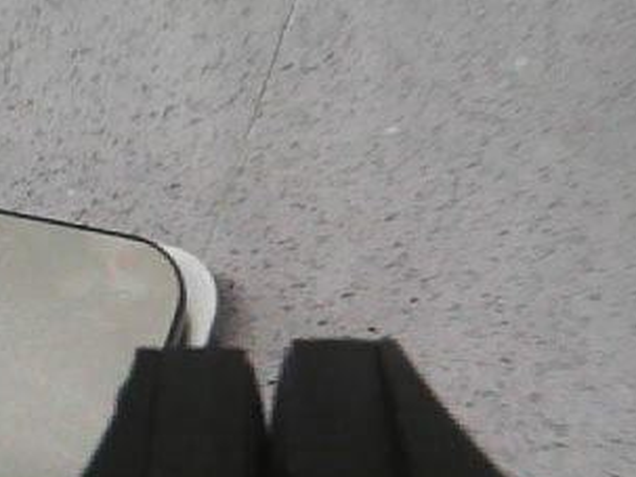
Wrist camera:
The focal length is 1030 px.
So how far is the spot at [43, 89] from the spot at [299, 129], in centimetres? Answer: About 10.0 centimetres.
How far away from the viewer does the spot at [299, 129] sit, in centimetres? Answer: About 38.1 centimetres.
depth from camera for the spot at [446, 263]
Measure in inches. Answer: About 13.9 inches.
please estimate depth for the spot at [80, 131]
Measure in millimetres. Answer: About 377 millimetres.
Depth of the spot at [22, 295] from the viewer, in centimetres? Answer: About 29.5 centimetres.
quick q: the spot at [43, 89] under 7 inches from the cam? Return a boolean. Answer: False
